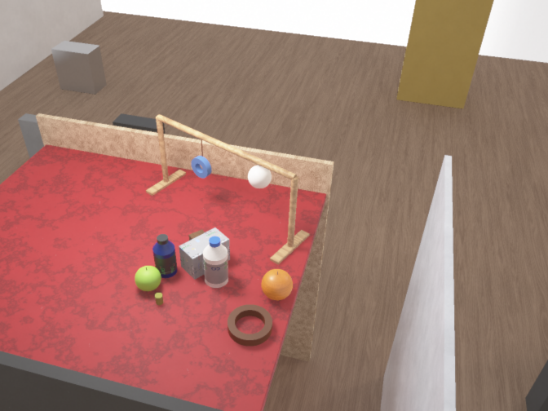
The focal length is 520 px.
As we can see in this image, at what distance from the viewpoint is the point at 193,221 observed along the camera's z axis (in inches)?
64.55

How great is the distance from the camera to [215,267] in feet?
4.508

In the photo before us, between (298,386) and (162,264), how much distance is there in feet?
3.680

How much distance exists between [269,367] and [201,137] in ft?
2.262

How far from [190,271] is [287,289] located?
0.281 m

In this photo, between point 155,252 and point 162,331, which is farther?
point 155,252

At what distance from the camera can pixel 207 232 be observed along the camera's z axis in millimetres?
1479

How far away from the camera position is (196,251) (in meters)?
1.417

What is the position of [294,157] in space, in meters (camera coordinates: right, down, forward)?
(0.068, -0.157, 1.727)

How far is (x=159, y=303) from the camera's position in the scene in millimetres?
1365

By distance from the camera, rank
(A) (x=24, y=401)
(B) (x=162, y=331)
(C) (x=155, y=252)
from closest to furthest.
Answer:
(A) (x=24, y=401) → (B) (x=162, y=331) → (C) (x=155, y=252)

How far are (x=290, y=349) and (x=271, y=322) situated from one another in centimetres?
109.0

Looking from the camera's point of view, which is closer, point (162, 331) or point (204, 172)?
point (162, 331)

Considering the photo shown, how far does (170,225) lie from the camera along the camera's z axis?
63.81 inches

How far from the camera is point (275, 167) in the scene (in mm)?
1419

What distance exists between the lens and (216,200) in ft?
5.670

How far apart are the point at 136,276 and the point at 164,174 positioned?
48.0 cm

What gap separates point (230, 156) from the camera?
178.2 cm

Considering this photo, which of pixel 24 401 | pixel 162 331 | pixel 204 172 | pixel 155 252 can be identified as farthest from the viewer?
pixel 204 172

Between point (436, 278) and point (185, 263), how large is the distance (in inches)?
26.12

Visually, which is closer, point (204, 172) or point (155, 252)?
point (155, 252)

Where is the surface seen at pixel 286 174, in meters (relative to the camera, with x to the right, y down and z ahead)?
(0.034, -0.082, 1.401)

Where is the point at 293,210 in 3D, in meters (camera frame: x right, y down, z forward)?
(0.053, 0.015, 1.457)
